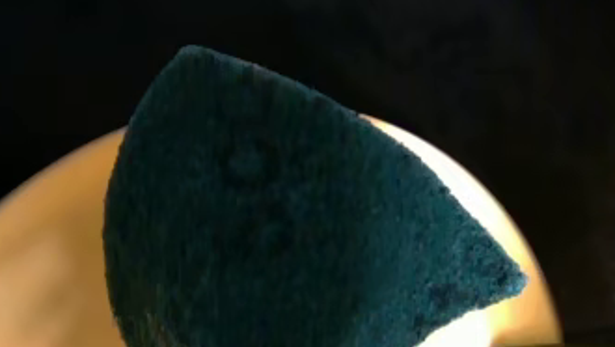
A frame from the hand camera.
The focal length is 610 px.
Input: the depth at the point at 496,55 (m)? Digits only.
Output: 0.195
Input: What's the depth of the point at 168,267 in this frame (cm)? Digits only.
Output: 8.5
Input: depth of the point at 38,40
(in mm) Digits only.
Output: 131
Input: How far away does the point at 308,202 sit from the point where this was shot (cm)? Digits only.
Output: 8.6
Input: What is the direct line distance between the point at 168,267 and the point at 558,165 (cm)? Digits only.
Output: 15.9
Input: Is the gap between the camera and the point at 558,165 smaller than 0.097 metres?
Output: no
